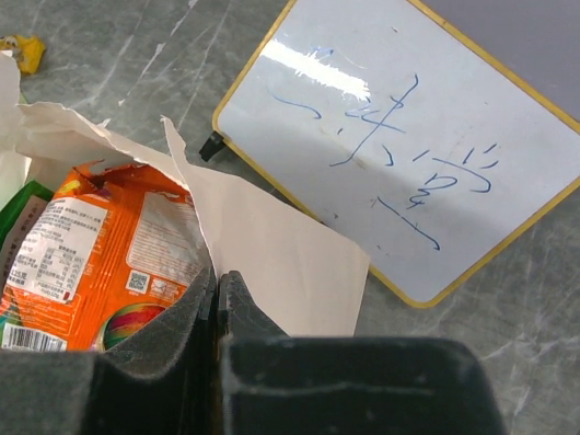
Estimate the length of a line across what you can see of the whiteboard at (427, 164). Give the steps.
Actual size ≈ 29.5 cm
Edge pixels: (263, 45), (519, 232)
Size in the image = √((519 - 263)² + (232 - 45)²) = 317 px
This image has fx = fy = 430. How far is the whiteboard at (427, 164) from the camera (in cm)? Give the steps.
Depth = focal length · actual size / size in the image = 430 · 29.5 / 317 = 40.0 cm
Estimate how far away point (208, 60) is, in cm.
51.9
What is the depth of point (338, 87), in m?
0.407
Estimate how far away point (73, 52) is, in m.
0.530
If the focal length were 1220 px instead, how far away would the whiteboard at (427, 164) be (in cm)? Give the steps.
Depth = focal length · actual size / size in the image = 1220 · 29.5 / 317 = 113.5 cm
